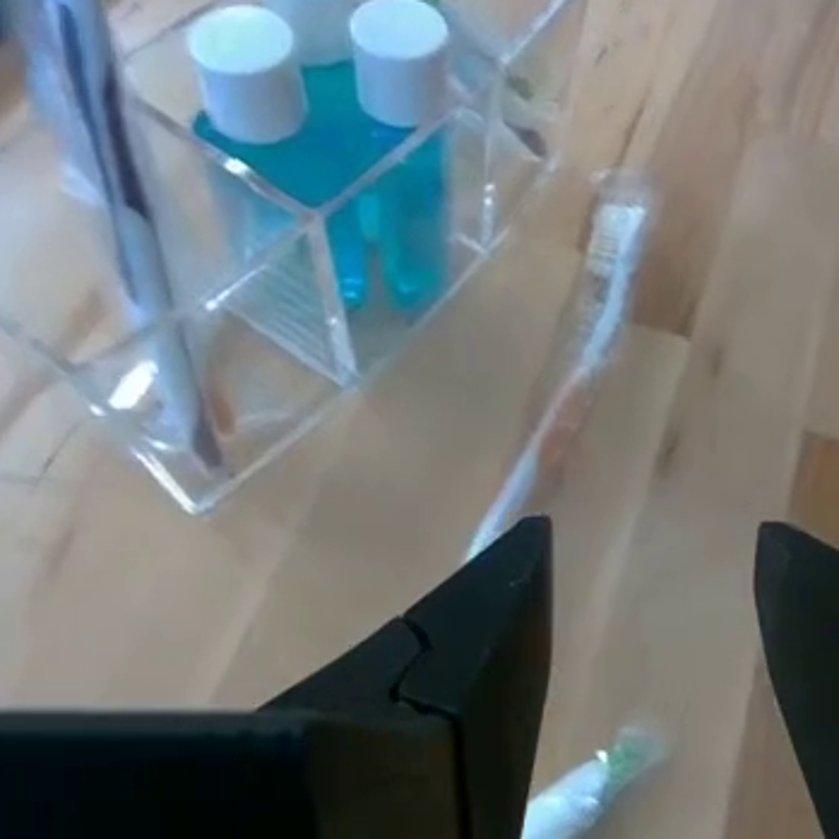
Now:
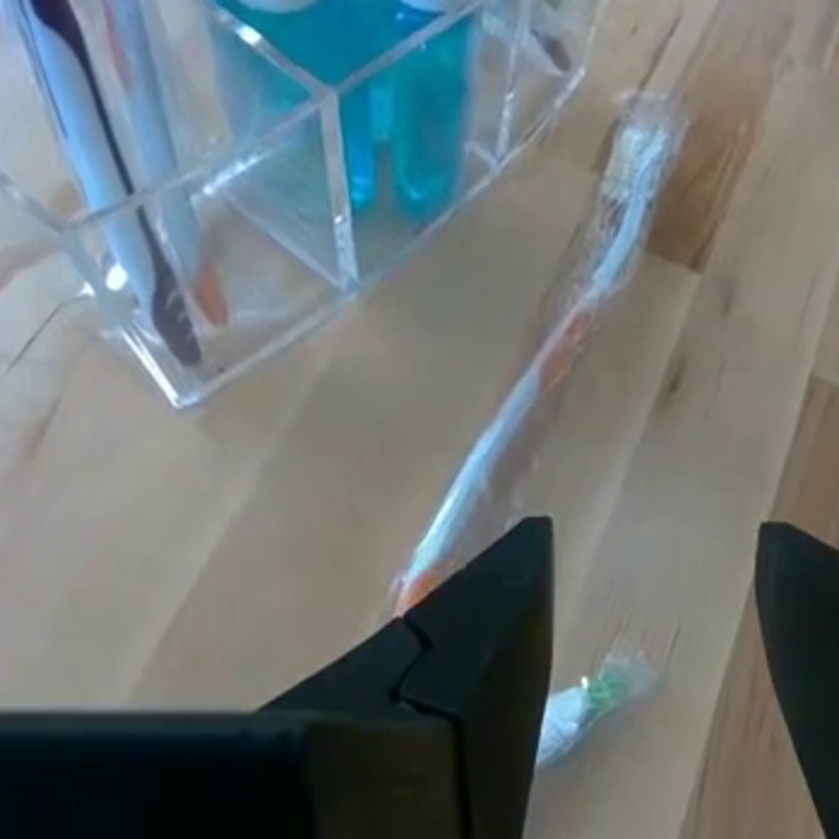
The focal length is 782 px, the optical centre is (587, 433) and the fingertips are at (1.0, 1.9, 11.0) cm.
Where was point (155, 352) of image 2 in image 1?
[166, 462]
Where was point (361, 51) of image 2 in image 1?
[342, 174]
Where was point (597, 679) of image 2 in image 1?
[614, 751]
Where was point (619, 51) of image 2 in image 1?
[593, 133]
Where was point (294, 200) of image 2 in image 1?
[290, 306]
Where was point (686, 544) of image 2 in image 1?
[695, 604]
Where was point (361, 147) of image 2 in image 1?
[353, 248]
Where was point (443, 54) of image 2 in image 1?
[420, 164]
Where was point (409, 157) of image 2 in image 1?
[398, 254]
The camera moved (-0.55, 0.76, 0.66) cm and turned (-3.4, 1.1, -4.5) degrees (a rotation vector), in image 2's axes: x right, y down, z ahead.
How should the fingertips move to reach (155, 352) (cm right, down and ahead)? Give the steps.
Same point in image 1: (166, 462)
Lens distortion: small
Without the rotation = (166, 462) rotated by (3.4, -1.1, 4.5) degrees = (147, 382)
Disparity in y = 382 - 352 = 30 px
Pixels from centre = 382 - 433 = -51 px
Depth = (focal length · move down - pixels from centre · move ahead) / disparity = (782 · 0.76 - (-51) · 0.66) / 30 = (594.32 - (-33.66)) / 30 = 627.98 / 30 = 20.9 cm
Right of the camera ≈ -11.7 cm
Down from the camera ≈ -2.2 cm
From the fingertips = (right, down, depth) - fingertips = (-11.7, -2.2, 20.9) - (1.0, 1.9, 11.0) = (-12.7, -4.1, 9.9) cm
Is that point where the fingertips would close? no
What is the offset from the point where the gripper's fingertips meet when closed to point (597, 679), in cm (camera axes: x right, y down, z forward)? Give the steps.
Same point in image 1: (614, 751)
Lens distortion: small
Without the rotation = (614, 751) rotated by (3.4, -1.1, 4.5) degrees = (576, 699)
Disparity in x = 576 - 597 = -21 px
Pixels from centre = 576 - 587 = -11 px
Depth = (focal length · move right - pixels from centre · move ahead) / disparity = (782 · (-0.55) - (-11) · 0.66) / (-21) = (-430.1 - (-7.26)) / (-21) = -422.84 / (-21) = 20.1 cm
Right of the camera = (x - centre x) · depth / focal length = (597 - 587) · 20.1 / 782 = 0.3 cm
Down from the camera = (y - centre y) · depth / focal length = (679 - 433) · 20.1 / 782 = 6.3 cm
From the fingertips = (right, down, depth) - fingertips = (0.3, 6.3, 20.1) - (1.0, 1.9, 11.0) = (-0.7, 4.4, 9.1) cm
Is that point where the fingertips would close? no
